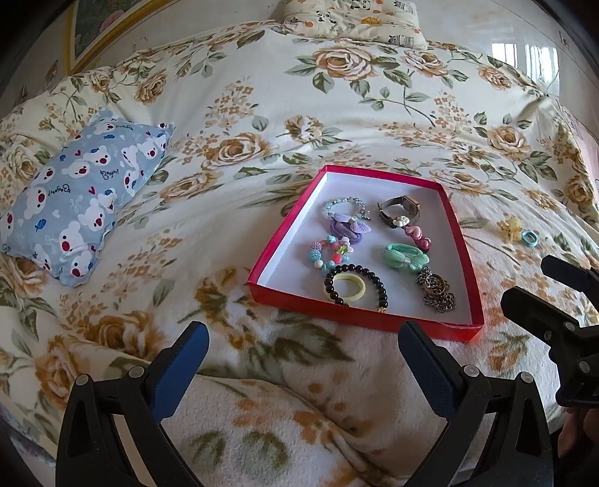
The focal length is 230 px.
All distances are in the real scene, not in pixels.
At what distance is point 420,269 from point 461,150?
1.736ft

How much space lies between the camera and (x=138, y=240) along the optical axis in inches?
14.03

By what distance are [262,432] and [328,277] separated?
15.2 centimetres

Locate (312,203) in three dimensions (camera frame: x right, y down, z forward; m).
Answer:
(0.013, -0.081, 0.346)

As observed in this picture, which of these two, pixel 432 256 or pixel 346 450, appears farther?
pixel 432 256

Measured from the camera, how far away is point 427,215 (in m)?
0.306

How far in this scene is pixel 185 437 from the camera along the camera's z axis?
0.118 metres

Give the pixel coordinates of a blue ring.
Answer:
(529,238)

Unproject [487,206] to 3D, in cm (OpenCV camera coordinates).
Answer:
(33.6, -9.2, 31.4)

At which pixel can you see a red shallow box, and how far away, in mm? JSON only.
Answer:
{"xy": [464, 258], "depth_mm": 214}

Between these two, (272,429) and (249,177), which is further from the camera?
(249,177)

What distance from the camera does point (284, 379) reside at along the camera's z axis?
0.593ft

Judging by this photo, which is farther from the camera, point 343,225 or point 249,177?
point 249,177

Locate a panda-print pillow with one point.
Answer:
[356, 18]

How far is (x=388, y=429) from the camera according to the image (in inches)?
5.06

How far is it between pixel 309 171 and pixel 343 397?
0.412 metres

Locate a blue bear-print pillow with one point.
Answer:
(78, 195)

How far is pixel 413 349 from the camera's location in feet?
0.281

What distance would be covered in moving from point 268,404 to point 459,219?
357mm

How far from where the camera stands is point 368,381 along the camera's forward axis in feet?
0.527

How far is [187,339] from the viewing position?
86 millimetres

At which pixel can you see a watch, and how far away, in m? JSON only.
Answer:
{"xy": [403, 209], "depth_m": 0.322}
